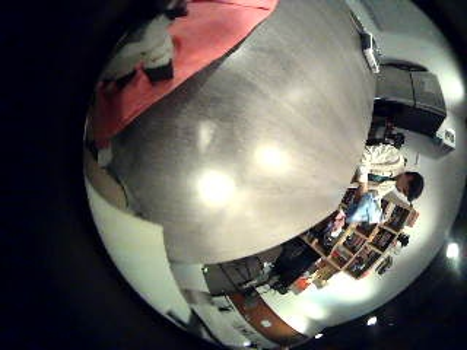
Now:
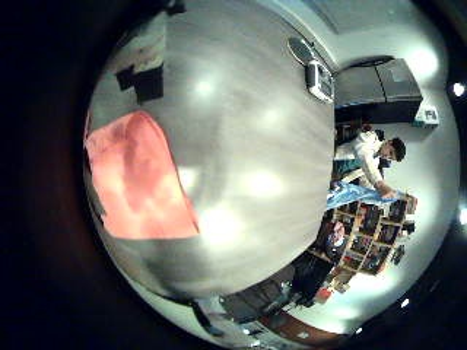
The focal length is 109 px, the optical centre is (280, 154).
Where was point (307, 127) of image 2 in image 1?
[361, 76]
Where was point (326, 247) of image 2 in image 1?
[324, 233]
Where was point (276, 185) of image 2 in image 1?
[339, 104]
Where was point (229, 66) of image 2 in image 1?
out of view
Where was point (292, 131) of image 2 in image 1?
[353, 69]
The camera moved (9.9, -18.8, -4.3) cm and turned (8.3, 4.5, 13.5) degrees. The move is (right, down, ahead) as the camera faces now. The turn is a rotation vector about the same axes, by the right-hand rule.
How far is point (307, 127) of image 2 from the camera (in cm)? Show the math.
In image 1: (361, 76)
Lens distortion: too large to triangulate
Depth ~ 37.1 cm
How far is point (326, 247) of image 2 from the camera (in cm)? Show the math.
In image 1: (324, 233)
Lens distortion: too large to triangulate
Depth ~ 105.1 cm
